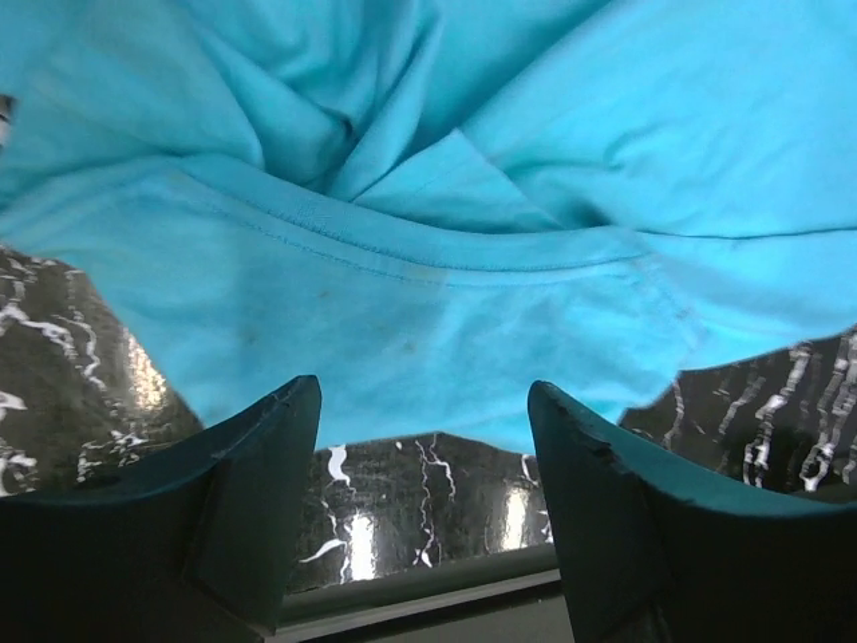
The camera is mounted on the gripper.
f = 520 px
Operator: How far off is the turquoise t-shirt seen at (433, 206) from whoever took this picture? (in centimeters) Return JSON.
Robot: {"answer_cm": 20.7}
